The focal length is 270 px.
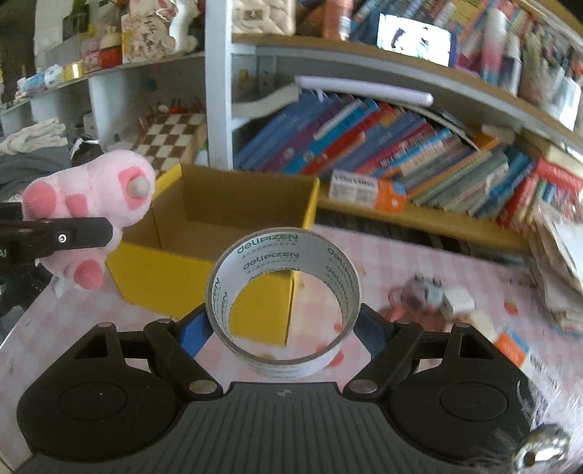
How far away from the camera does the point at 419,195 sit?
1.675ft

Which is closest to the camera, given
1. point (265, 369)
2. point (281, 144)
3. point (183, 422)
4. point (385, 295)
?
point (183, 422)

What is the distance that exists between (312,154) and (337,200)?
0.107 m

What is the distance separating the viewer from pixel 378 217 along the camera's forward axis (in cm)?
49.2

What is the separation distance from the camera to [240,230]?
1.573 ft

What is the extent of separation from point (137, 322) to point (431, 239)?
65.6 cm

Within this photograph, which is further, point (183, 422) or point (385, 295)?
point (385, 295)

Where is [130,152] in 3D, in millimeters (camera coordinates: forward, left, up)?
(161, 106, 63)

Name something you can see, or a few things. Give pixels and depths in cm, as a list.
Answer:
- open yellow cardboard box (153, 276): 28.6 cm
- tape roll (282, 298): 25.7 cm
- pink checked table (418, 255): 45.8 cm
- bookshelf (418, 215): 49.1 cm

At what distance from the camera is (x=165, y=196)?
40.6cm

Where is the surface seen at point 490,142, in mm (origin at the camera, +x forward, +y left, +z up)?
(389, -405, 195)

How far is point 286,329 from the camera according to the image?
0.289 meters

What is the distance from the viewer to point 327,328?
13.13 inches

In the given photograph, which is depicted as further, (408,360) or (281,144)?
(281,144)

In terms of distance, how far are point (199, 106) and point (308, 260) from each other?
64.5 cm

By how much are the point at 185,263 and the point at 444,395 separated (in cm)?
24.7

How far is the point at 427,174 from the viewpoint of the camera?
487 millimetres

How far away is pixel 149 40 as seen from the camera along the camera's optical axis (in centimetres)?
35.1
